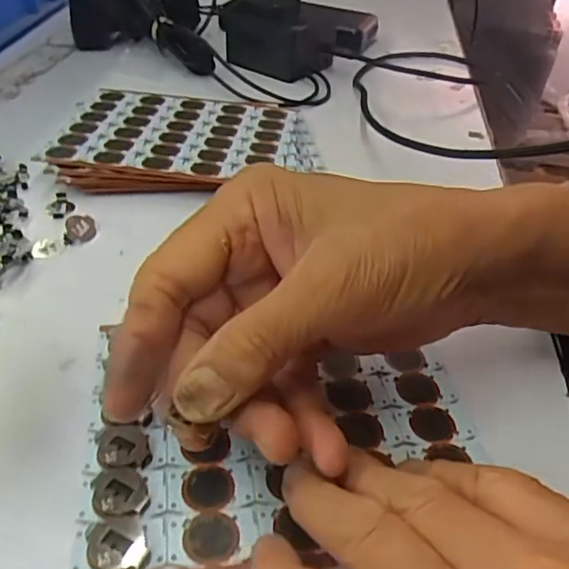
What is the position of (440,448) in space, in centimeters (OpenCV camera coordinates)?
(6.0, 6.3, 22.6)

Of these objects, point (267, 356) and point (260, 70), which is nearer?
point (267, 356)

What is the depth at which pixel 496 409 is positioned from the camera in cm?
24.5

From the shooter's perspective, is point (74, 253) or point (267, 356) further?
point (74, 253)

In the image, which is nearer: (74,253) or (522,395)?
(522,395)

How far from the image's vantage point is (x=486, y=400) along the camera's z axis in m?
0.248

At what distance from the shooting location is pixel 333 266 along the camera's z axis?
6.95 inches

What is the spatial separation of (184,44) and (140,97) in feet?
0.347

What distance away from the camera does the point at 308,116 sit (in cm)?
45.2

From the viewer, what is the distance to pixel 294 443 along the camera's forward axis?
184 mm

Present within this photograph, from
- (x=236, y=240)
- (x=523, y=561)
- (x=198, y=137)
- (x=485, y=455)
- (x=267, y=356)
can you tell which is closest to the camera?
(x=523, y=561)

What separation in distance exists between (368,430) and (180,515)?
0.079 metres

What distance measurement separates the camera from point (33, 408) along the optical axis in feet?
0.758

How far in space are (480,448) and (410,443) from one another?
27 mm

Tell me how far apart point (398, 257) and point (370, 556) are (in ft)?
0.278

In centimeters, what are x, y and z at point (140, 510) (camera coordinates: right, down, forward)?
(-4.8, 7.6, 19.6)

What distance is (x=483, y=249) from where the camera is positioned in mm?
196

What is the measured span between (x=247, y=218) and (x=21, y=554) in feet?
0.428

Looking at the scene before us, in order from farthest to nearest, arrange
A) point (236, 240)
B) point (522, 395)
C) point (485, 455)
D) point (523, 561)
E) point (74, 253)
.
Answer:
point (74, 253) > point (522, 395) > point (485, 455) > point (236, 240) > point (523, 561)

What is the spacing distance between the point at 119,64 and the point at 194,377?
0.414 metres

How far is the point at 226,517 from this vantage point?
0.654 ft

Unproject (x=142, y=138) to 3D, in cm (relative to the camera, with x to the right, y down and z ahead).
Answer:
(-9.2, -9.4, 37.8)

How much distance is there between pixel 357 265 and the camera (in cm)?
17.7
